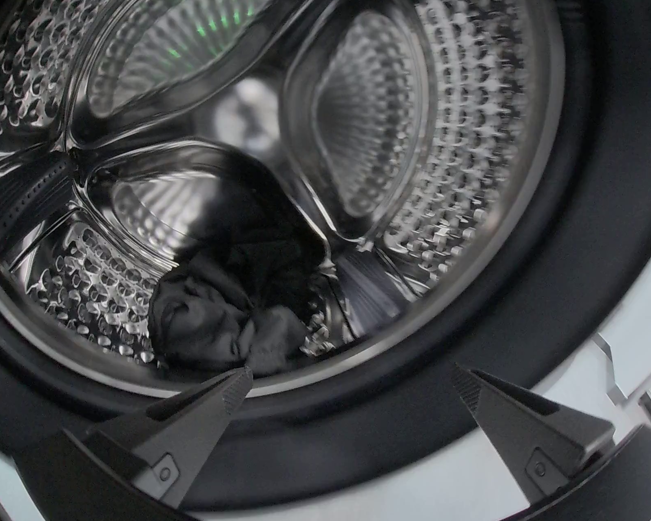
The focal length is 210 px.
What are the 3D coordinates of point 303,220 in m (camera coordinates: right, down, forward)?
(-0.031, -0.056, 0.297)

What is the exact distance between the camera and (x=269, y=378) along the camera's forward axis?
5.12 inches

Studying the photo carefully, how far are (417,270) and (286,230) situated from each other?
0.193m

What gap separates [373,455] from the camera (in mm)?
83

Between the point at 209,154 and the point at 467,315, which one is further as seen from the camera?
the point at 209,154

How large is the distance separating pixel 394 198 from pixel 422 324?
0.831 ft

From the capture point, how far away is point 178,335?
0.160m

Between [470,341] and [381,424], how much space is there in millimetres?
68

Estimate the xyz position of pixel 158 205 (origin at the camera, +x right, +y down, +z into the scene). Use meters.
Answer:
(-0.221, -0.072, 0.237)

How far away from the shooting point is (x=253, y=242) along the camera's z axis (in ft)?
0.988

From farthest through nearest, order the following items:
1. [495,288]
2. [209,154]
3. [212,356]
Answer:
[209,154], [212,356], [495,288]

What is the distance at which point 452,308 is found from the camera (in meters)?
0.112

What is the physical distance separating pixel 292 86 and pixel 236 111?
6.3cm

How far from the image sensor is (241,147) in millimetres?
216

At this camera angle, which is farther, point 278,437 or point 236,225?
point 236,225

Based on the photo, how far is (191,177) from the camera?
0.228 meters

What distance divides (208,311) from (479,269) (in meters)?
0.211

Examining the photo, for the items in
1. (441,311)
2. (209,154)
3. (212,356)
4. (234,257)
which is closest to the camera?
(441,311)

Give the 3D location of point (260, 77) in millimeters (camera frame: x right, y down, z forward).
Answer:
(-70, -185, 171)

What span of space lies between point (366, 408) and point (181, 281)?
0.767 feet

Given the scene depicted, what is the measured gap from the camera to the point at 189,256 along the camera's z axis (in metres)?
0.290

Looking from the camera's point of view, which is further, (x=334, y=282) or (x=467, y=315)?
(x=334, y=282)

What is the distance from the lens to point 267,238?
1.003 ft
